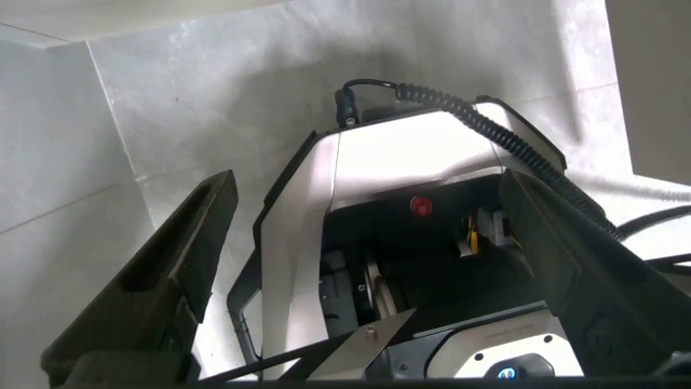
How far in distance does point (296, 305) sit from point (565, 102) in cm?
65.6

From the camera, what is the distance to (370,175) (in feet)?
1.521

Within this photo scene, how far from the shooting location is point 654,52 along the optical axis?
1.662 ft

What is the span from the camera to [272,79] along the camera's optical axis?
630 mm

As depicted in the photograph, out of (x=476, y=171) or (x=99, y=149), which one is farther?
(x=99, y=149)

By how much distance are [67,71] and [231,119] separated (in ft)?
0.821

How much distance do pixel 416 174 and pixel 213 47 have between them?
1.364 ft

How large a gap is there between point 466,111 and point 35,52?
1.917 ft

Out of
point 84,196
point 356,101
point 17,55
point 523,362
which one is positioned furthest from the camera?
point 356,101

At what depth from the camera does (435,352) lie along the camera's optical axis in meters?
0.300

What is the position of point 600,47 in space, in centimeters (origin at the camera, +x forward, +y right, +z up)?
(68.5, 50.6, 29.8)

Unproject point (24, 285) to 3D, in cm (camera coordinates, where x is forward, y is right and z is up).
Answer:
(40.8, -37.5, -10.3)

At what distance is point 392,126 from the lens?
446mm

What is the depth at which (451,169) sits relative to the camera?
0.469 metres

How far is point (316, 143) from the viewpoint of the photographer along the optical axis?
44.7 centimetres

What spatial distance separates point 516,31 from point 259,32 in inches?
18.68

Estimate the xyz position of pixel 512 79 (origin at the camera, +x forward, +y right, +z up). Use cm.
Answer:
(68.1, 32.8, 23.2)

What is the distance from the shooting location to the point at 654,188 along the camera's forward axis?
786 millimetres

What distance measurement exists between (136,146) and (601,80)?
2.995 ft

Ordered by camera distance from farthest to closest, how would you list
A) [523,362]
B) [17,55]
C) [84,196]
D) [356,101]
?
[356,101] → [84,196] → [17,55] → [523,362]

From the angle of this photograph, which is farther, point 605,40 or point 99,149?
point 605,40

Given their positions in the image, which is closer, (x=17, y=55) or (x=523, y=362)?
(x=523, y=362)

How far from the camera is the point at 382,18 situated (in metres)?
0.623
